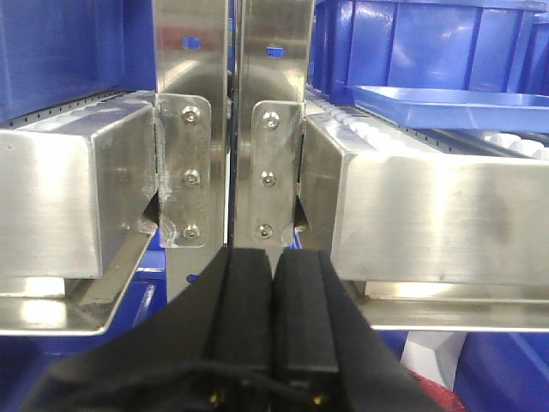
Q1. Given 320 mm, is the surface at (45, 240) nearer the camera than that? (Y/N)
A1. Y

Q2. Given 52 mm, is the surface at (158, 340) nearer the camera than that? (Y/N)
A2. N

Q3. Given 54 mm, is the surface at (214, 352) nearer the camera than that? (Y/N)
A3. N

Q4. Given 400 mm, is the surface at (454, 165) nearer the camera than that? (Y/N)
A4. Y

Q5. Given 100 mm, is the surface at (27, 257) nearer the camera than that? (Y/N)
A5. N

